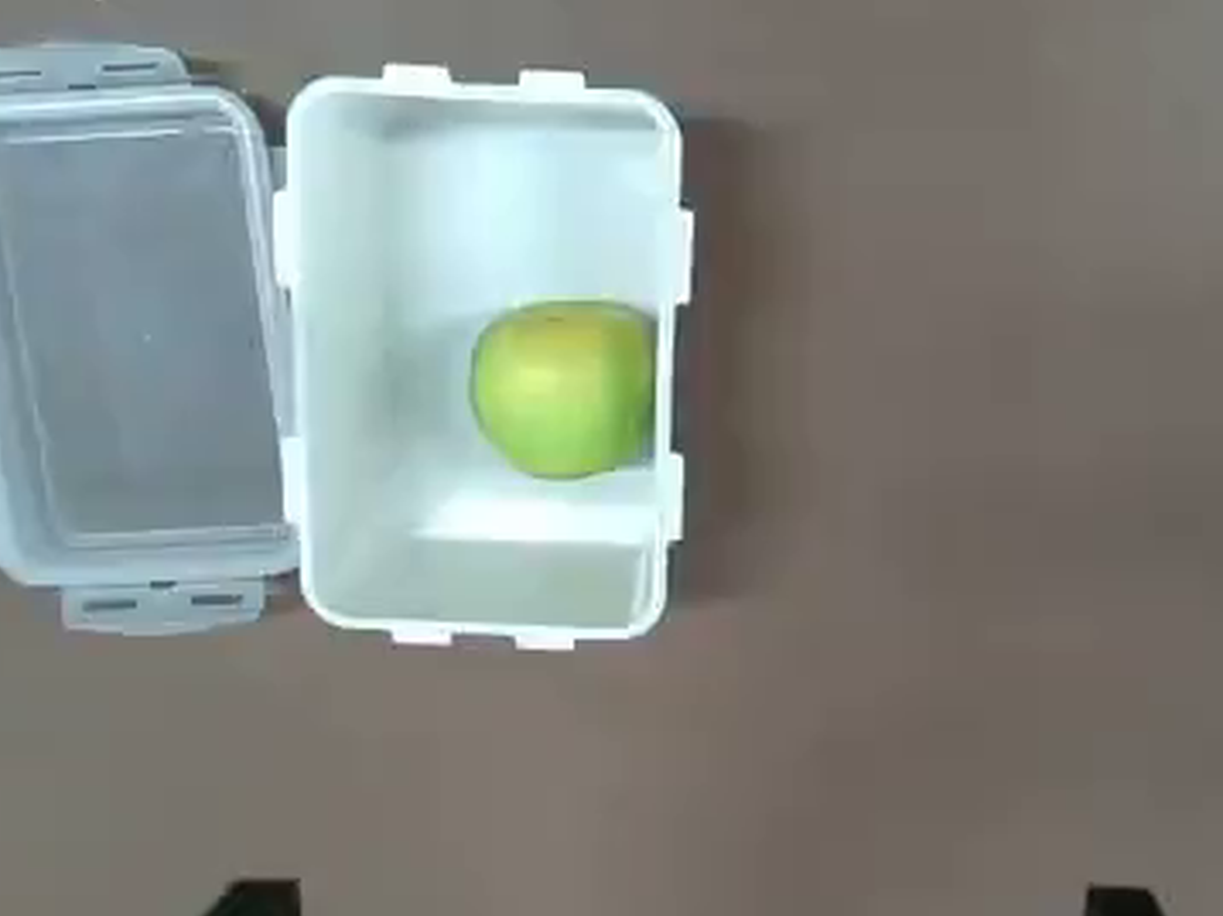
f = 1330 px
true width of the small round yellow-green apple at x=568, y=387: 7.4 cm
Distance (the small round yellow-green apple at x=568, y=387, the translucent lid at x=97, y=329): 26.0 cm
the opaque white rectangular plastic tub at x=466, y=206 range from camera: 60.6 cm
